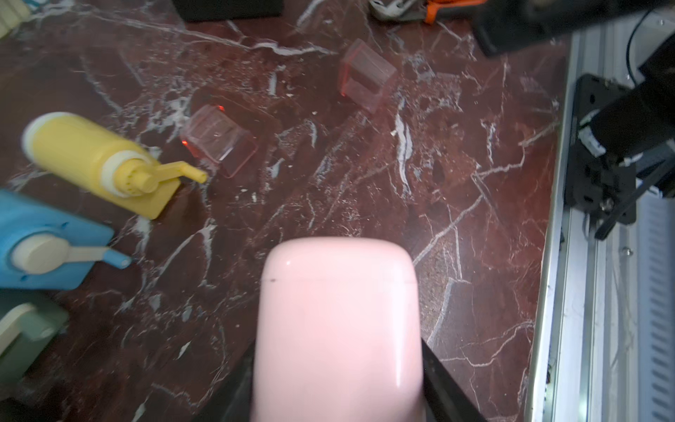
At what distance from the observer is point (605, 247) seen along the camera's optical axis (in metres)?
0.26

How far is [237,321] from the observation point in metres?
0.22

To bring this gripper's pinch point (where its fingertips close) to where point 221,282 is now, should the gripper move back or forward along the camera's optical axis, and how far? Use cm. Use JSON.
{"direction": "forward", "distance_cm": 13.2}

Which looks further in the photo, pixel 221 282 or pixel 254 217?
pixel 254 217

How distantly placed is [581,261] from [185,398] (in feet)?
1.33

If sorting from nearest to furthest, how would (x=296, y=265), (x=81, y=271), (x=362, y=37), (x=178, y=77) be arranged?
(x=296, y=265)
(x=81, y=271)
(x=178, y=77)
(x=362, y=37)

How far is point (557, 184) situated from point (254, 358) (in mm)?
365

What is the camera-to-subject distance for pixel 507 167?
0.942 ft

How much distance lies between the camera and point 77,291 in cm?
21.7

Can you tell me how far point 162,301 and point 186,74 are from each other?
0.842 feet

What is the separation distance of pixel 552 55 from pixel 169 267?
1.864 ft

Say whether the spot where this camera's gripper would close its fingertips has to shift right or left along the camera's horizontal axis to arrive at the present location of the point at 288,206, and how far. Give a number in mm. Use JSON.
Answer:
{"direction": "left", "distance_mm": 53}

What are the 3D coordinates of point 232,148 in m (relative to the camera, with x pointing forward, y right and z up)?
(0.251, -0.112, 0.060)

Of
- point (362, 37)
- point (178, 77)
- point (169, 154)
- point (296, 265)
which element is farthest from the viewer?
point (362, 37)

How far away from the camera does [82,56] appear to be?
0.30 metres

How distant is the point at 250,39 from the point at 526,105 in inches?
15.16

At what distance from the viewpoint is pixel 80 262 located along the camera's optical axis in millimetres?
206

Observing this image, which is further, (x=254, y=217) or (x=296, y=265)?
(x=254, y=217)

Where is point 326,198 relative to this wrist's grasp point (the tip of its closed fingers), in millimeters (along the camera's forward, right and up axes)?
(165, -12, 62)

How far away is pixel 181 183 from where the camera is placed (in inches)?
10.06

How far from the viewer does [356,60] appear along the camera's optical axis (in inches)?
10.10

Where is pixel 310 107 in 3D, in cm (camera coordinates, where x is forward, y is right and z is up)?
(29.7, -3.4, 11.9)

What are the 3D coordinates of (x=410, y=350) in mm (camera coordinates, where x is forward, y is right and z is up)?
(72, 23, -40)

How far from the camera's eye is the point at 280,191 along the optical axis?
260mm

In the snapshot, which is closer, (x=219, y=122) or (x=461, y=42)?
(x=219, y=122)

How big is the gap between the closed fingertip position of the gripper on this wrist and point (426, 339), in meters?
0.17

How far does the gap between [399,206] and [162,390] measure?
26.8 centimetres
